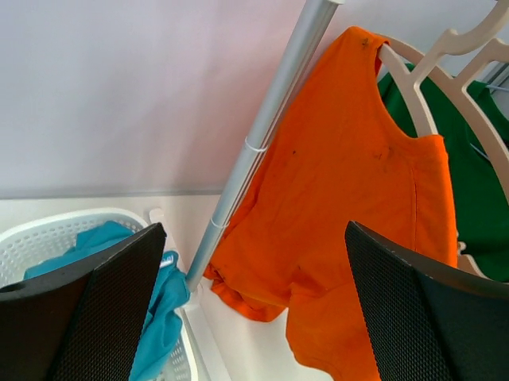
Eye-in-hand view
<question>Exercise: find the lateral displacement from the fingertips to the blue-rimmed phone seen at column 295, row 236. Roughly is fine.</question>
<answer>This image doesn't seem to have a blue-rimmed phone in it.</answer>
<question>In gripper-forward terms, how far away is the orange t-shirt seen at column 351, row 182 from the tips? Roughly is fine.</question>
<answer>about 15 cm</answer>
